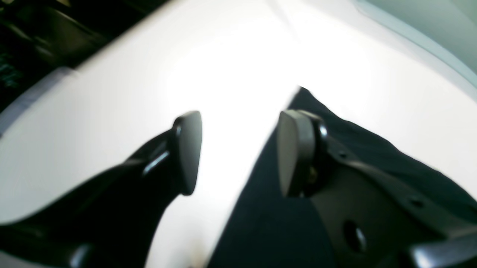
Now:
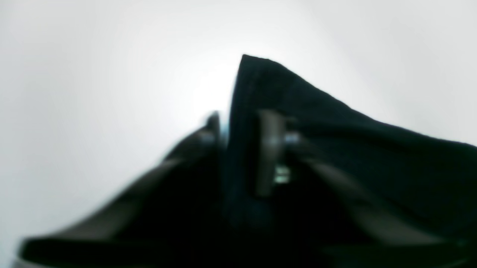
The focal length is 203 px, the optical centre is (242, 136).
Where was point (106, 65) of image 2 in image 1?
[238, 79]
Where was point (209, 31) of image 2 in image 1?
[277, 76]
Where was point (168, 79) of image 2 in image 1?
[261, 89]
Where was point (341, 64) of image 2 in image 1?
[327, 98]
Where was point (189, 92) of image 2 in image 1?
[268, 94]
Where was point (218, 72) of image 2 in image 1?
[279, 90]
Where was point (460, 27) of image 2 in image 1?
[379, 96]
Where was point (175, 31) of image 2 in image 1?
[264, 74]
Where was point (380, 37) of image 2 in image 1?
[344, 92]
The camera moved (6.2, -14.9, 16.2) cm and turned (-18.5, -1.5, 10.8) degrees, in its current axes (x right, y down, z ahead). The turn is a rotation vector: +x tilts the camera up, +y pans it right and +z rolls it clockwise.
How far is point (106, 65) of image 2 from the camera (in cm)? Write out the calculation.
Match in image 1: (238, 79)
Lens distortion: small
Corrected for the turn = (238, 79) rotated by (18.5, 1.5, -10.8) degrees = (224, 0)
Disparity in x = 224 - 106 = 118 px
Pixels from centre = 224 - 242 = -18 px
Depth = (focal length * move right - pixels from centre * move ahead) / disparity = (203 * 6.2 - (-18) * 16.2) / 118 = (1258.6 - (-291.6)) / 118 = 1550.2 / 118 = 13.1 cm
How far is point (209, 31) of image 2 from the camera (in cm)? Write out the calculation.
Match in image 1: (277, 76)
Lens distortion: small
Corrected for the turn = (277, 76) rotated by (18.5, 1.5, -10.8) degrees = (268, -14)
Disparity in x = 268 - 209 = 59 px
Pixels from centre = 268 - 242 = 26 px
Depth = (focal length * move right - pixels from centre * move ahead) / disparity = (203 * 6.2 - 26 * 16.2) / 59 = (1258.6 - 421.2) / 59 = 837.4 / 59 = 14.2 cm
